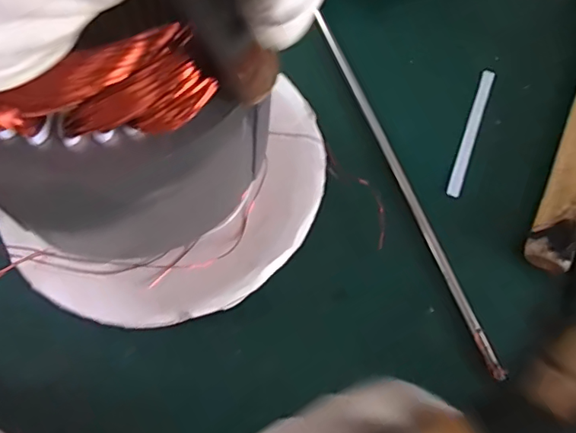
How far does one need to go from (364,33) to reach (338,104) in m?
0.073

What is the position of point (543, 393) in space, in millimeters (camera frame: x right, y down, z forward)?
(80, 55, 165)

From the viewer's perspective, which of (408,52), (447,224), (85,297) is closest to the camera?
(85,297)

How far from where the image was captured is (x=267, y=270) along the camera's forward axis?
30.3 centimetres

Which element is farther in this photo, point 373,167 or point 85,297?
point 373,167

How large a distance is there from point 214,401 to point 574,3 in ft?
1.327

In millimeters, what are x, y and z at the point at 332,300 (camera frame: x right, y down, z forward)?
(27, 49, 312)

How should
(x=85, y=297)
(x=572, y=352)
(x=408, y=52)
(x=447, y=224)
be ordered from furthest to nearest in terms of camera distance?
(x=408, y=52)
(x=447, y=224)
(x=85, y=297)
(x=572, y=352)

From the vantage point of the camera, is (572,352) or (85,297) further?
(85,297)

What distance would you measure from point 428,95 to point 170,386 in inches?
10.25

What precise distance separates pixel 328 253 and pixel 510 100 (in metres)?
0.182

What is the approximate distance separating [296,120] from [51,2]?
10.30 inches

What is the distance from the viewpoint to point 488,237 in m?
0.330

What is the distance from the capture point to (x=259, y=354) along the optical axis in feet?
0.988

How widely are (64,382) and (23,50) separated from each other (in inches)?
9.63

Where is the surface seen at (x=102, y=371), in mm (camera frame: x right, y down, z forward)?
(-104, 86, 299)

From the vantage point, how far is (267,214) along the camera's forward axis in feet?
1.038

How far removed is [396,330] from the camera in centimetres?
30.0

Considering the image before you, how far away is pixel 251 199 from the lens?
32.0cm

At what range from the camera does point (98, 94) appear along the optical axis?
0.166 meters

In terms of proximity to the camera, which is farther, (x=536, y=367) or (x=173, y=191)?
(x=173, y=191)

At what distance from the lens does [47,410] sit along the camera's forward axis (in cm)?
29.5

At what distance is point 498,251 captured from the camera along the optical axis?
325mm
